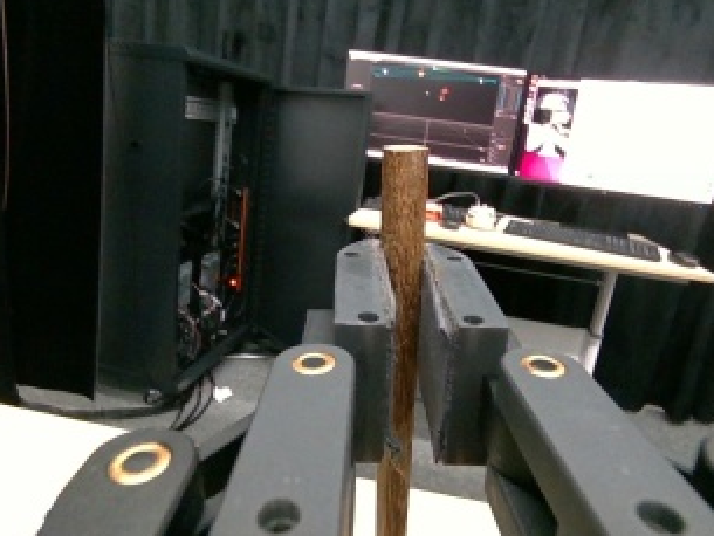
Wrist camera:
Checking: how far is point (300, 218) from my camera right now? approx. 1.85 m
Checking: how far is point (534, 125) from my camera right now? approx. 1.66 m
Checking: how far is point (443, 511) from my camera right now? approx. 0.53 m
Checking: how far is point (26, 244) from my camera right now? approx. 1.38 m
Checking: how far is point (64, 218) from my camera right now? approx. 1.36 m
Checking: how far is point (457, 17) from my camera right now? approx. 1.83 m
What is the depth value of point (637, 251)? approx. 1.46 m
